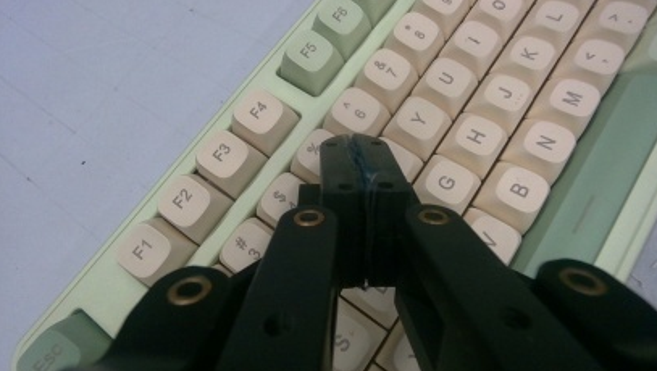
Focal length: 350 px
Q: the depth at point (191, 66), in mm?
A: Estimated at 181 mm.
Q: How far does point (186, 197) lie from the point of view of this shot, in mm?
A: That's 111 mm.
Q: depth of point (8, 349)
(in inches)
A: 5.6 in.
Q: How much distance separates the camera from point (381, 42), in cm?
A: That's 13.0 cm.
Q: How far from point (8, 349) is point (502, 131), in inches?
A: Around 8.1 in, point to point.
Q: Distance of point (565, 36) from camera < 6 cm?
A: Nope
